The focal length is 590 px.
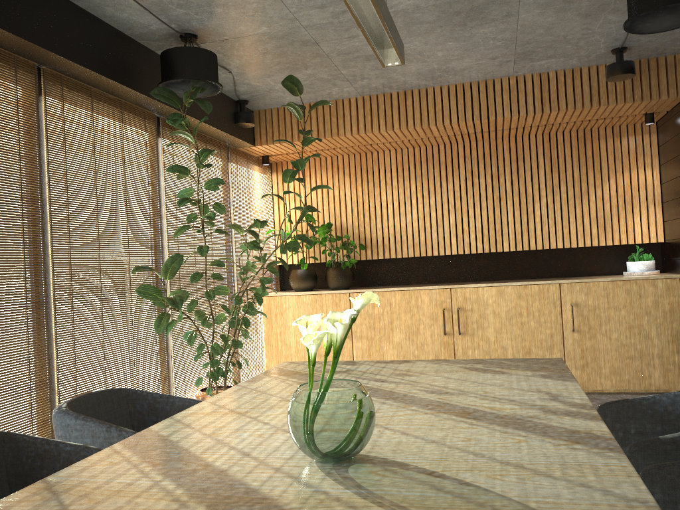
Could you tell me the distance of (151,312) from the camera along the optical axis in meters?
5.19

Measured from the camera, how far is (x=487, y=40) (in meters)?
5.23

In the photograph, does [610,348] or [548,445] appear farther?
[610,348]

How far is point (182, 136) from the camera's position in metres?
5.66

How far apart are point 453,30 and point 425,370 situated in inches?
118

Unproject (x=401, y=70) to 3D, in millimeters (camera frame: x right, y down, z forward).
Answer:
(614, -1849, 5889)

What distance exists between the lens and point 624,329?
255 inches

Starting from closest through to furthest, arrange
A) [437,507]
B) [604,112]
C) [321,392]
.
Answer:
1. [437,507]
2. [321,392]
3. [604,112]

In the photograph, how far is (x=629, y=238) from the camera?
7.03 m

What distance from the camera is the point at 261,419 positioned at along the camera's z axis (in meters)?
2.52

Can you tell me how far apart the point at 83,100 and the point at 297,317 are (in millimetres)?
3844

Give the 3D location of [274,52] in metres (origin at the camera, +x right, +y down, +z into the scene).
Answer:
(-0.58, -1.80, 5.22)

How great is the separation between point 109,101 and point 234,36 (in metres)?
1.15

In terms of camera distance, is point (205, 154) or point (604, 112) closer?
point (205, 154)

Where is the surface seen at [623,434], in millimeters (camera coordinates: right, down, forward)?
(1348, 855, 2802)

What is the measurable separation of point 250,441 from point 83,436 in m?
1.17

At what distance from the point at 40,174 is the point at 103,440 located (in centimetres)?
206

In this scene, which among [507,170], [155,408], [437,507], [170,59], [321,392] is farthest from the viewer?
[507,170]

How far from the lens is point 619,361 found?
21.3 feet

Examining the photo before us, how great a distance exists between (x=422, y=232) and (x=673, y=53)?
335 cm

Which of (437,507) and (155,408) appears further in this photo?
(155,408)

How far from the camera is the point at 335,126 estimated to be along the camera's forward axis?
22.3 feet

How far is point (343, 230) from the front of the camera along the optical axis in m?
7.94
